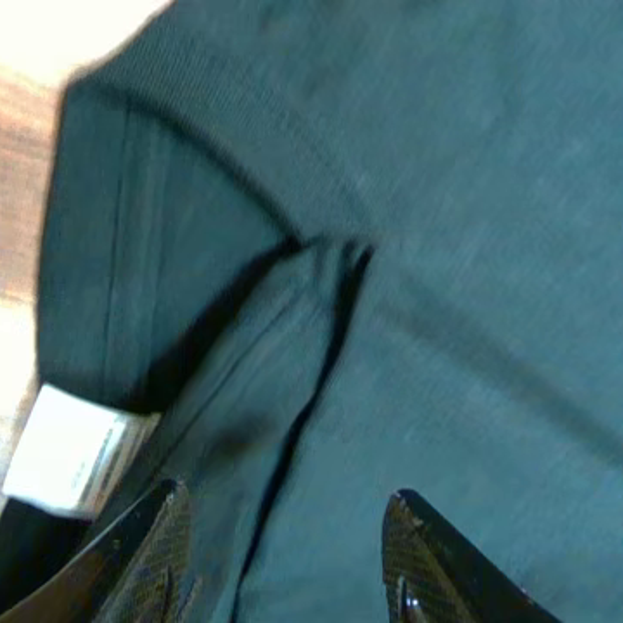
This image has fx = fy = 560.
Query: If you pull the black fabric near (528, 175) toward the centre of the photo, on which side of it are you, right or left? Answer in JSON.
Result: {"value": "left"}
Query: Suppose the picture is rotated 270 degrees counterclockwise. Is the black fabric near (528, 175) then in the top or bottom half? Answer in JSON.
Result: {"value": "bottom"}
